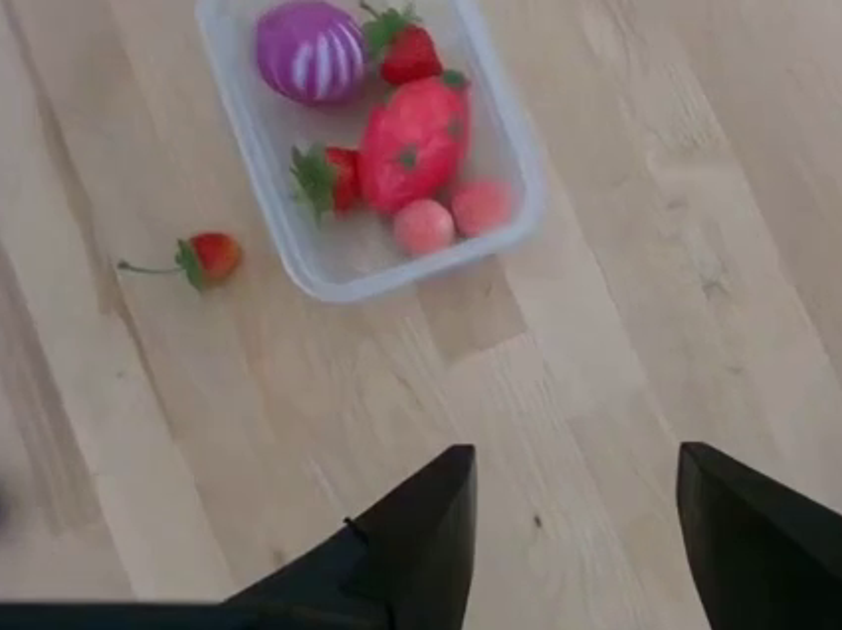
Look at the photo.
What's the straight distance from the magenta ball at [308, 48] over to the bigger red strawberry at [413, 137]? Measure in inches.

Roughly 2.6 inches in a straight line.

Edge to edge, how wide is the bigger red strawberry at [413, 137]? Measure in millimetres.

I'd put it at 45 millimetres.

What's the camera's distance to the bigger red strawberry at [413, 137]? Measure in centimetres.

Maybe 29.4 centimetres.

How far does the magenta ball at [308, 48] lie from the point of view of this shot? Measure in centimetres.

It's 29.5 centimetres away.

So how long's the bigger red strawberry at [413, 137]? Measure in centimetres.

My estimate is 6.6 centimetres.

